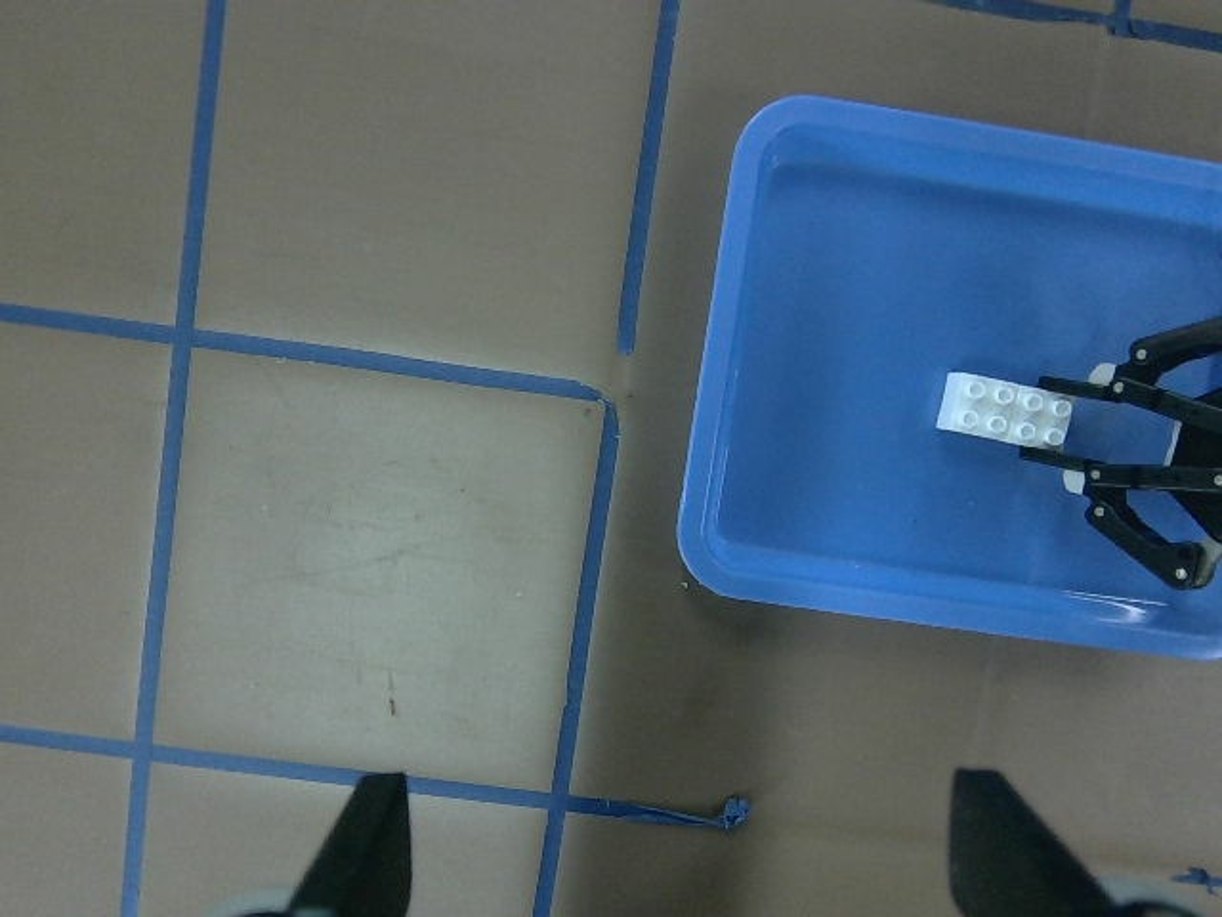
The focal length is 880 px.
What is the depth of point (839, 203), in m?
0.492
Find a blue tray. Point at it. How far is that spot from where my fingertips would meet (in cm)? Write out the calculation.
Where the fingertips would meet: at (684, 779), depth ≈ 16.0 cm
Blue tray: at (902, 247), depth ≈ 49.5 cm
Forward = object depth − fingertip depth = 49.5 − 16.0 = 33.5 cm
Right of the fingertips ≈ 14.7 cm
Down from the fingertips ≈ -17.6 cm
Distance = √(forward² + right² + down²) = √(33.5² + 14.7² + (-17.6)²) = 40.6 cm
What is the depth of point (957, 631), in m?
0.517
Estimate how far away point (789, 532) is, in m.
0.509
